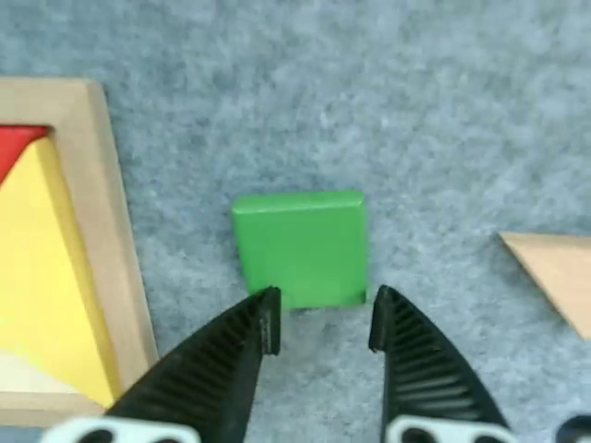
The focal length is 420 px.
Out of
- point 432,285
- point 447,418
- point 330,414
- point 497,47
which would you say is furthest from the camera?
point 330,414

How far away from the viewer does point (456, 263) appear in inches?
4.90

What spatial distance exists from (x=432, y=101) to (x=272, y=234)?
0.174 ft

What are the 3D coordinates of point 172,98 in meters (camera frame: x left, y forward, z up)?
(0.034, 0.105, 0.031)

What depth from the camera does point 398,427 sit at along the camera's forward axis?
0.241ft

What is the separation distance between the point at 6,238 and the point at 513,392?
0.17 meters

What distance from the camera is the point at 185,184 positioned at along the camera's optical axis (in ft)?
0.38

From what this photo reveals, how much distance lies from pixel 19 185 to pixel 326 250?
8.1 centimetres

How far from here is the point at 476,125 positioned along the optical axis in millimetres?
106

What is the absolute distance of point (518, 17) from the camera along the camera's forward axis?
95 mm

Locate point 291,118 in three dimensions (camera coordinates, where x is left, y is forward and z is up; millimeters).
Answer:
(4, 106, 26)

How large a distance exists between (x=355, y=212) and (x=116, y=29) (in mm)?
72

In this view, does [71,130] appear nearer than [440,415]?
No

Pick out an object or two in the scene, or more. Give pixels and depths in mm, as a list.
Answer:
- green square [299, 246]: 114 mm

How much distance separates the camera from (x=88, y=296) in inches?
4.88

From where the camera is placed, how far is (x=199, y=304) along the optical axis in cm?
13.4

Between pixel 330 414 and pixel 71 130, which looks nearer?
pixel 71 130

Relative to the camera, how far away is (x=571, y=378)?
5.73 inches
